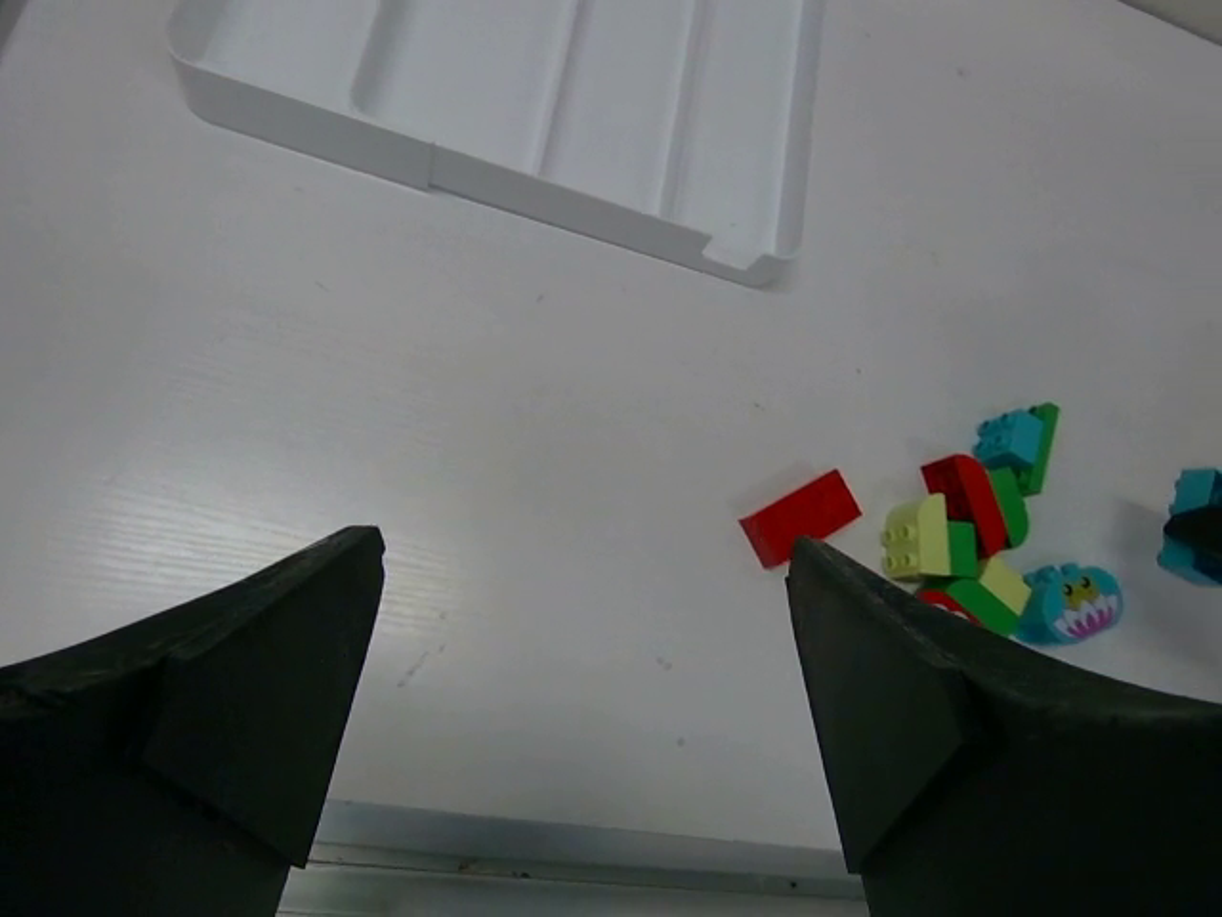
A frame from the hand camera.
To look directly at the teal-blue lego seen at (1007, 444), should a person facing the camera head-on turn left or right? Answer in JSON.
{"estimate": "left"}
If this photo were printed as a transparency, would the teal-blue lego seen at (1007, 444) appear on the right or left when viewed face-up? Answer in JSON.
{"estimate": "right"}
